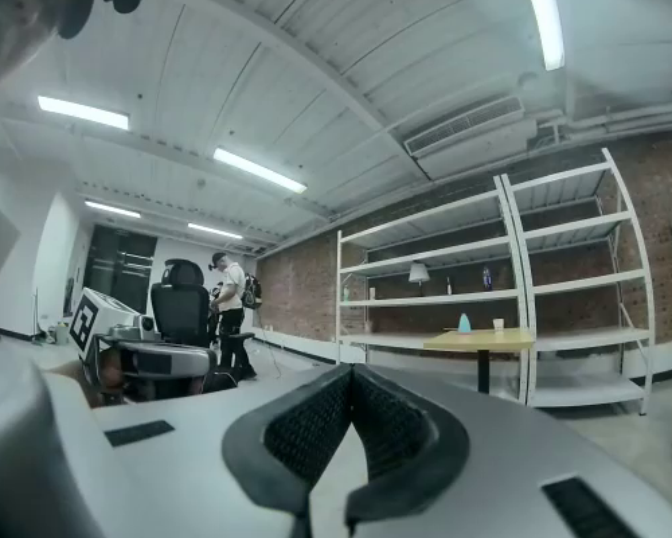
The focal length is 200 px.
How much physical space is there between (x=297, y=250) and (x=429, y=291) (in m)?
3.210

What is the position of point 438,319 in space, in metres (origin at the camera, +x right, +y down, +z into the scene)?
(1.179, 0.593, 2.143)

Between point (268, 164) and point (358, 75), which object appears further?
point (268, 164)

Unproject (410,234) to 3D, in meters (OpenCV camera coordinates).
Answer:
(0.912, -0.421, 2.366)

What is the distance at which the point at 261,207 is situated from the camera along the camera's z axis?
3834 mm

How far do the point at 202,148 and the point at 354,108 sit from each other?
2.008m

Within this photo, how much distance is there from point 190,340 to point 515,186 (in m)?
2.448

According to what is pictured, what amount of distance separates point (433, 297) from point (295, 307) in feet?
10.915

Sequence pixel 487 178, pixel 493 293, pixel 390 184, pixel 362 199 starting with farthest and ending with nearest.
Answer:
pixel 362 199, pixel 390 184, pixel 487 178, pixel 493 293

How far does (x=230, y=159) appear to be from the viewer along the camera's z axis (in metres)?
1.900

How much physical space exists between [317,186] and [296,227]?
1.836 meters

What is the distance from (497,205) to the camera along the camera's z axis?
149.3cm

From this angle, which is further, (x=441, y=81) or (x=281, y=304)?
(x=281, y=304)

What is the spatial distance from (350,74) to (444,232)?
1928 mm

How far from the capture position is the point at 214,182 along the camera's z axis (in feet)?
9.559

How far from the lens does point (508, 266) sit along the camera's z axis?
164.5 cm

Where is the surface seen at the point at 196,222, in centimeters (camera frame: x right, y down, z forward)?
(-296.6, -95.7, 386.4)

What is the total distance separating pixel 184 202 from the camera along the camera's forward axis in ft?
11.402

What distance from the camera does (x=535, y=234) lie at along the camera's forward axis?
1067 mm

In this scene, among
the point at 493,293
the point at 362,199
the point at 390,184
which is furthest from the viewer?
the point at 362,199

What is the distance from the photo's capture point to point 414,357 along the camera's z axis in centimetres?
231.3

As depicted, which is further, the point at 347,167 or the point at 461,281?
the point at 347,167

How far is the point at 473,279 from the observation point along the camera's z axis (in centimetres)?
191.1
